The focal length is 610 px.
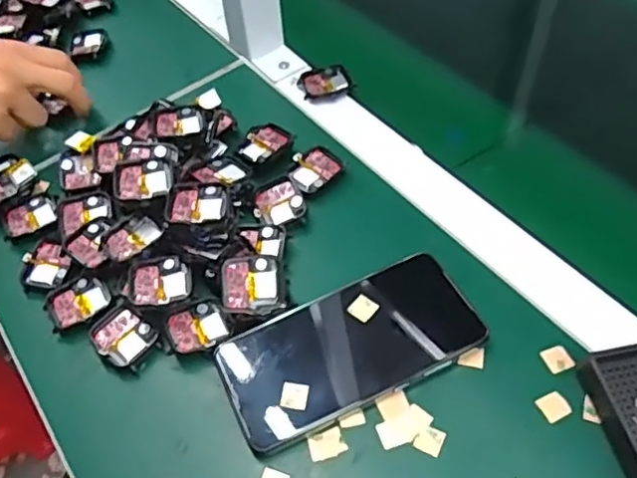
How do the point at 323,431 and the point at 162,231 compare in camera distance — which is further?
the point at 162,231

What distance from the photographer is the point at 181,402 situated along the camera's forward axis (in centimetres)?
38.4

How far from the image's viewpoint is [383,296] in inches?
16.04

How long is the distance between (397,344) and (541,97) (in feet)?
2.29

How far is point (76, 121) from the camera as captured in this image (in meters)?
0.55

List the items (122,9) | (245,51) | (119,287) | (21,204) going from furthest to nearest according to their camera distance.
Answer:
(122,9), (245,51), (21,204), (119,287)

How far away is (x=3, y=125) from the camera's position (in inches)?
19.19

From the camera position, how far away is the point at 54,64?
0.50 metres

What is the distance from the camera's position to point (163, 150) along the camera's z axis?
0.47 m

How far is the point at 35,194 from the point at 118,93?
5.93 inches

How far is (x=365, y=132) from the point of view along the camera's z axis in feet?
1.76

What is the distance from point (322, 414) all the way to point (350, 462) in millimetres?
31

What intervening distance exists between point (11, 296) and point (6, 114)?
154mm

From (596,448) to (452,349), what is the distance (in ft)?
0.31

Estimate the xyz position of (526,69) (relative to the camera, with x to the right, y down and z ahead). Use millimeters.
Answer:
(314, -257, 946)

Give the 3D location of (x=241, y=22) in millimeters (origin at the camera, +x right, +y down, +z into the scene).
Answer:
(-71, -197, 555)

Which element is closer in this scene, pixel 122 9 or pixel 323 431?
pixel 323 431

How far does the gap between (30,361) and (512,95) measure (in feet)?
2.54

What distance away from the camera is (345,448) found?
1.190 feet

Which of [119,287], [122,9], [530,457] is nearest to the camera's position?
[530,457]

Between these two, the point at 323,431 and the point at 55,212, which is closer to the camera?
the point at 323,431

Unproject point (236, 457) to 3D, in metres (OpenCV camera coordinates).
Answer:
(-0.049, 0.129, 0.359)

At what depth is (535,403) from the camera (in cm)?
37.2
